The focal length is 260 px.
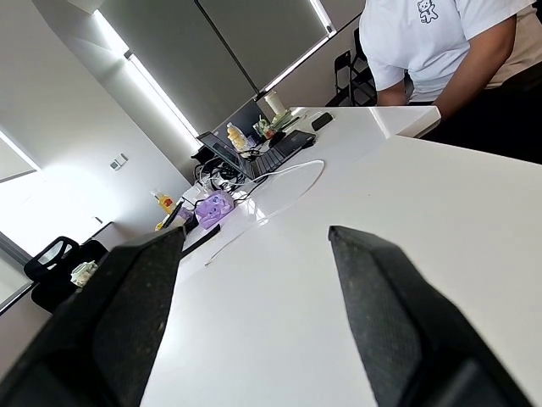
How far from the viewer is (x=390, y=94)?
3.143ft

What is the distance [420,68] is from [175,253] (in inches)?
40.49

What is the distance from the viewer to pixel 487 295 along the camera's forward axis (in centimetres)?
17.6

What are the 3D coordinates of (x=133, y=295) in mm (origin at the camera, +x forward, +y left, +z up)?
(65, 33, -19)

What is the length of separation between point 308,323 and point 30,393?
0.793ft

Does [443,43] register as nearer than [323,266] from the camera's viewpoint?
No

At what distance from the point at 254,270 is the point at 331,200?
0.17 metres

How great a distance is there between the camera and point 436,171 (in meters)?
0.31

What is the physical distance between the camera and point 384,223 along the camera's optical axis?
299 millimetres

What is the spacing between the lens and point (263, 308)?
1.057ft

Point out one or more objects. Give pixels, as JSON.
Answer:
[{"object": "laptop", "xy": [273, 159]}]

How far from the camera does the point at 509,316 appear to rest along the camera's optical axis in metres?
0.16

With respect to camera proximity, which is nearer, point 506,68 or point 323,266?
point 323,266

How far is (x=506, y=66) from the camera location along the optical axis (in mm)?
683

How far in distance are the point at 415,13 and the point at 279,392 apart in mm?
965

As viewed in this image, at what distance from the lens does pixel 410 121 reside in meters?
0.46

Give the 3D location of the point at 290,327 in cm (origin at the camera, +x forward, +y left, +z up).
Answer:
(26.9, -2.9, -11.4)

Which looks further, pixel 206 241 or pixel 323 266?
pixel 206 241
